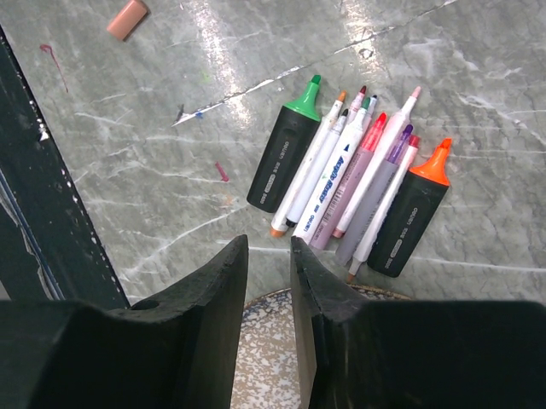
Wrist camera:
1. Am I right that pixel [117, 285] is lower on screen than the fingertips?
yes
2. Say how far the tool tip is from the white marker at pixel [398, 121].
about 4.9 inches
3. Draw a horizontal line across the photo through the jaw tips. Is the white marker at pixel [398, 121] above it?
yes
